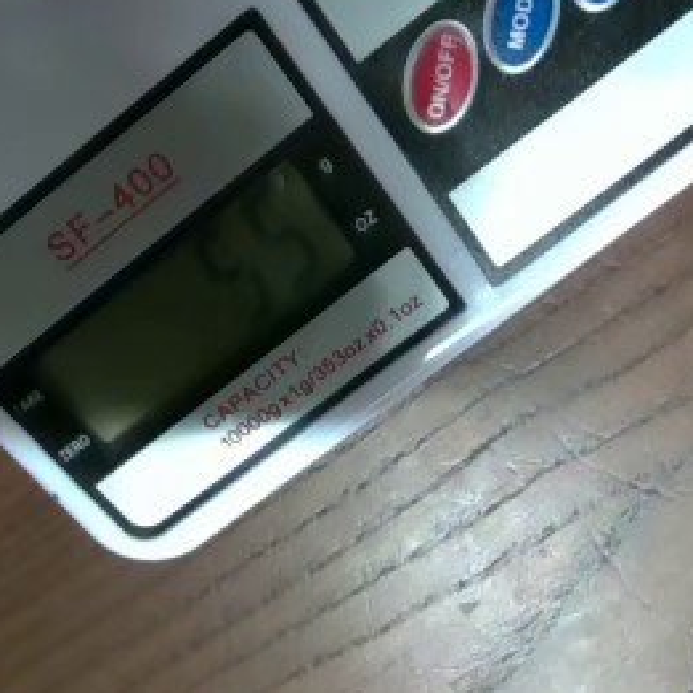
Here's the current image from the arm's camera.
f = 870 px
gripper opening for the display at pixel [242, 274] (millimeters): 21
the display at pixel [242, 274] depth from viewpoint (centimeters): 14
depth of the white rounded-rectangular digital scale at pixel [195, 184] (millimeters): 130
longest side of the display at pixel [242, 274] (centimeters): 5
